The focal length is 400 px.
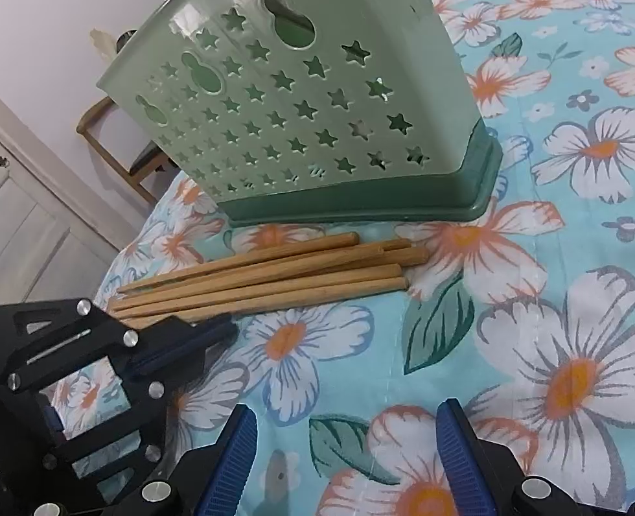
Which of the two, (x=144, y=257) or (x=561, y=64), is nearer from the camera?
(x=561, y=64)

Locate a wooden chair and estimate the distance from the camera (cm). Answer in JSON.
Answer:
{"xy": [109, 155], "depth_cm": 129.6}

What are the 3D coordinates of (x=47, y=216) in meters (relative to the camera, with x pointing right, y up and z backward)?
(-1.167, 0.223, -1.437)

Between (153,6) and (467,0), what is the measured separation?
1.893 metres

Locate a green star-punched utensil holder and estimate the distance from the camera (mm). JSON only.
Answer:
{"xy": [300, 104], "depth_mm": 156}

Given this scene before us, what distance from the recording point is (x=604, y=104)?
142 millimetres

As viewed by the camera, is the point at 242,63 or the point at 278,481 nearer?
the point at 278,481

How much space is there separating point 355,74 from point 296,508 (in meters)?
0.148

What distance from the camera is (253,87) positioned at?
15.8cm

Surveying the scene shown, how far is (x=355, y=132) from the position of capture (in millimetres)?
157

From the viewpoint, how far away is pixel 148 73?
0.175 metres

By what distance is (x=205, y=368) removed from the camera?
0.177 metres

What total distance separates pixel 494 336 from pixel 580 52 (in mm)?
185

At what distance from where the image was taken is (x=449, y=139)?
0.141 m

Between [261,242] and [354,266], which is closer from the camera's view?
[354,266]

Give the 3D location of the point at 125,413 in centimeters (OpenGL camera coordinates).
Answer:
(-8.4, -6.3, -14.7)

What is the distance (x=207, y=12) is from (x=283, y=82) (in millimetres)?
43

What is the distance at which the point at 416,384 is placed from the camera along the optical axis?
116 millimetres

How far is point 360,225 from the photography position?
181mm
